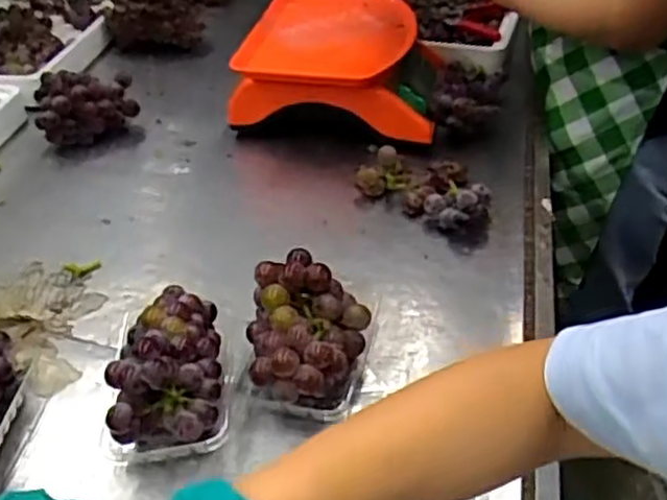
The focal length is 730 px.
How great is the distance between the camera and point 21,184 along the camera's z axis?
1.07 m

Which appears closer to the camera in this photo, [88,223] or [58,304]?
[58,304]

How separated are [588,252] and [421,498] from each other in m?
0.96

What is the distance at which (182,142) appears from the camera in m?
1.19

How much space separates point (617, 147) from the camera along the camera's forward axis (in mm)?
1067

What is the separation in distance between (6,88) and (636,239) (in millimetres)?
1062

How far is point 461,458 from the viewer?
0.33 metres

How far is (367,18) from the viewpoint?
1.22m

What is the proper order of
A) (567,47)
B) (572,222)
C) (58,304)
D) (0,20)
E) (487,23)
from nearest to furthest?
(58,304), (567,47), (572,222), (487,23), (0,20)

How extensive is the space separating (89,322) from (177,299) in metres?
0.17

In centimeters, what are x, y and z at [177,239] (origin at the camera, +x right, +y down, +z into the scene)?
(-20.5, -1.4, 96.3)

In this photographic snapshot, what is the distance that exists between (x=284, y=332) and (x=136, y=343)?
135 millimetres

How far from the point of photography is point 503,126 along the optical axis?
113.0cm

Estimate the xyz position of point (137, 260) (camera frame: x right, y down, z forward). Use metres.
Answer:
(-0.248, 0.013, 0.922)

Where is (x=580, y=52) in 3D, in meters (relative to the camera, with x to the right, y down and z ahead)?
(0.344, -0.274, 1.035)

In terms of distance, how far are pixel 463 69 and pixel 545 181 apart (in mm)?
323

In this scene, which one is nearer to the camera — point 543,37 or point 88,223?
point 88,223

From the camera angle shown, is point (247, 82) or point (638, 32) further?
point (247, 82)

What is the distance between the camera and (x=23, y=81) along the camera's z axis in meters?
1.26

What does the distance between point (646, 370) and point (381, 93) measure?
32.34 inches

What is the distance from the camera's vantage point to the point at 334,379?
2.232 feet

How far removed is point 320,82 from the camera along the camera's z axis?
1.05 m

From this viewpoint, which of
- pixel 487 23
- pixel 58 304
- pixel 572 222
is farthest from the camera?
pixel 487 23
